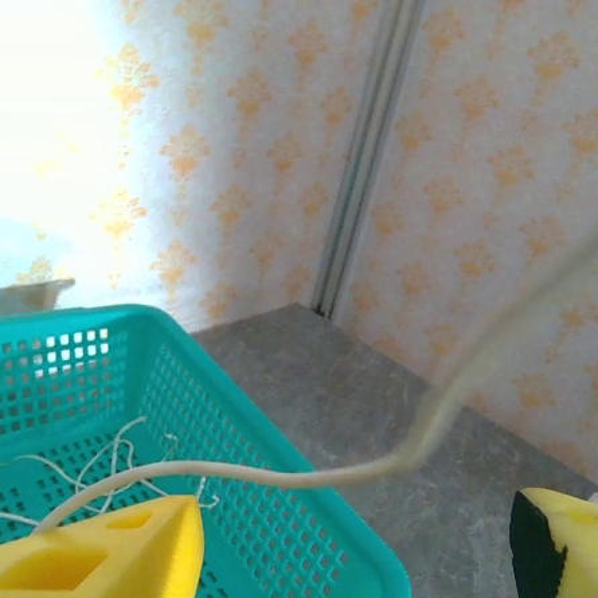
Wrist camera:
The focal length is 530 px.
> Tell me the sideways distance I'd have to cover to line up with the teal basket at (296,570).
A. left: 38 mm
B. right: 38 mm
A
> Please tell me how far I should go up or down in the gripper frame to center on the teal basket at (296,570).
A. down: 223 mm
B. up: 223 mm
A
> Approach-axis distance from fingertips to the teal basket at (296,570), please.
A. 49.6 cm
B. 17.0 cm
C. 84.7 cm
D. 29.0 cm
B
